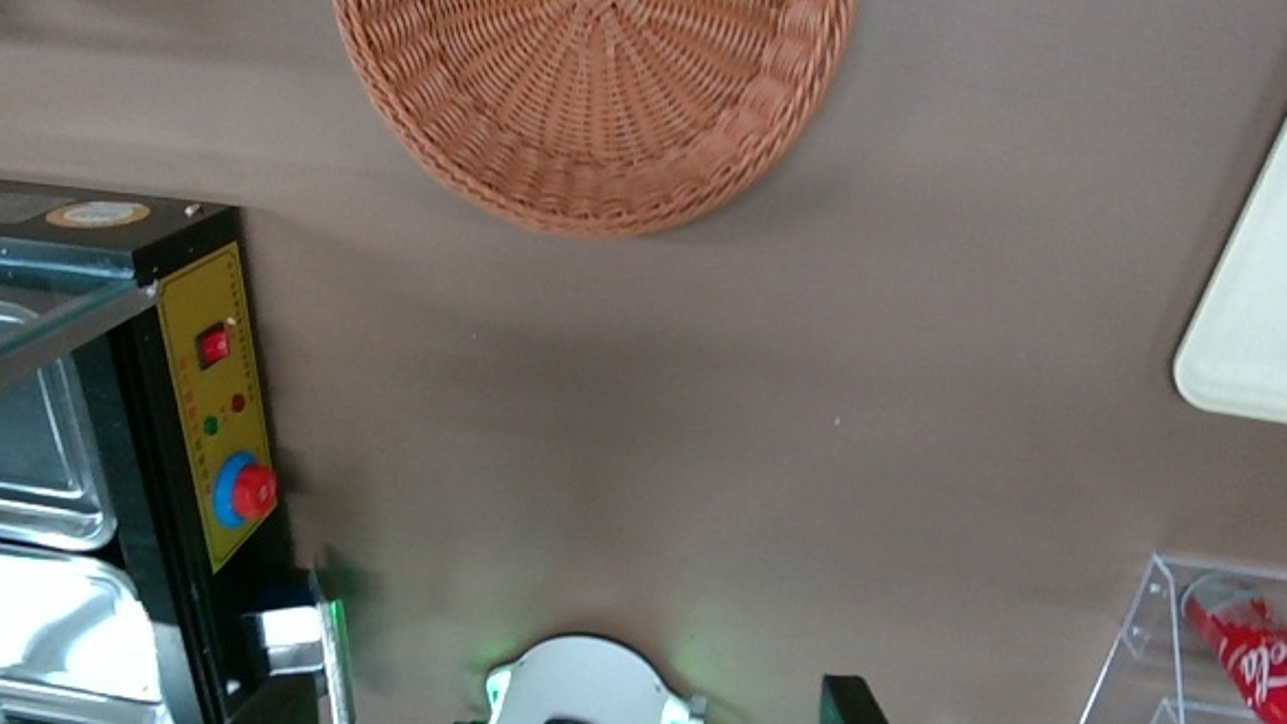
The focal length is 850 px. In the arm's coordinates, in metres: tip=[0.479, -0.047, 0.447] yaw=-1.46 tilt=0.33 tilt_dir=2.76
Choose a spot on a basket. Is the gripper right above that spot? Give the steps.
Basket: at (597, 53)
Spot straight below the gripper: (722, 199)
Error right in the image ≈ -0.079 m
Error up in the image ≈ 0.089 m
Image right, in the arm's axes = (cos(yaw), sin(yaw)) = (cos(-1.46), sin(-1.46)) = (0.111, -0.994)
Image up, in the arm's axes = (-sin(yaw), cos(yaw)) = (0.994, 0.111)
Move = error right × image right + error up × image up = -0.079 × (0.111, -0.994) + 0.089 × (0.994, 0.111) = (0.080, 0.088) m
New position = tip + move = (0.479, -0.047) + (0.080, 0.088) = (0.559, 0.041) m
Distance to move = √(0.080² + 0.088²) = 0.119 m
Lined up (within 0.02 m)? 0.119 ≥ 0.02, so no
